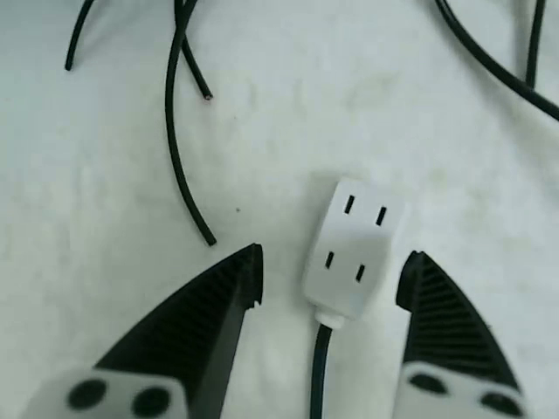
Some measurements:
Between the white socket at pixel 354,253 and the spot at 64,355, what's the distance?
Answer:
6.7 inches
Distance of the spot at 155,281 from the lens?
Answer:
7.8 inches
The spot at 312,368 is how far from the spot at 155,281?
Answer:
3.4 inches
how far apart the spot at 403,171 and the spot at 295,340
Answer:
3.4 inches
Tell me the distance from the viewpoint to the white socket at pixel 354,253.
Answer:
5.7 inches
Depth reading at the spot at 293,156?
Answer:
7.0 inches
